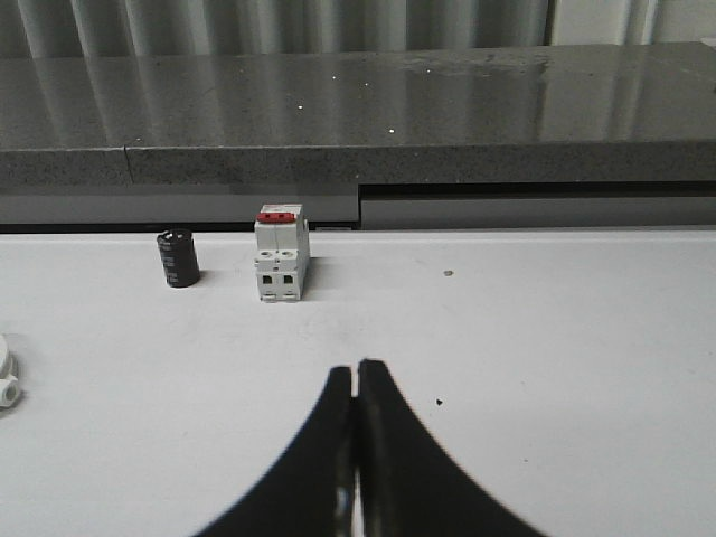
range pixel (500, 294) to pixel (700, 361) (m): 0.150
range pixel (652, 266) to pixel (219, 448) (m): 0.405
range pixel (116, 263) to pixel (130, 166) (m): 0.098
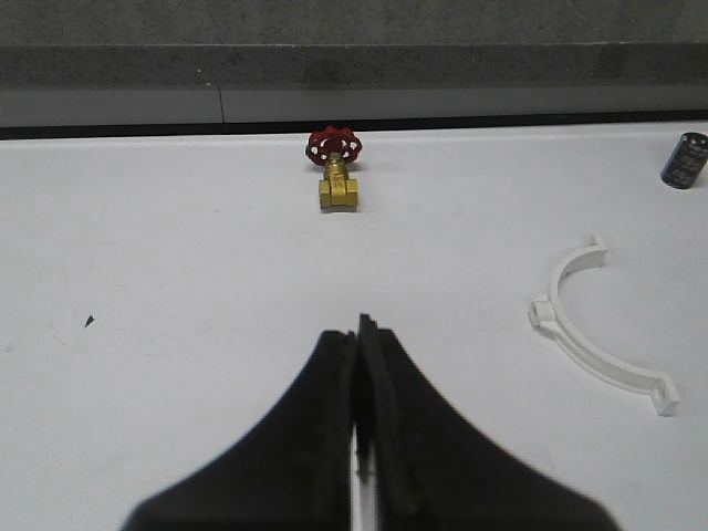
range pixel (120, 193) to pixel (246, 470) (m): 0.472
range pixel (256, 239) to pixel (163, 470) (m): 0.194
range pixel (79, 465) to pixel (221, 483) (m): 0.313
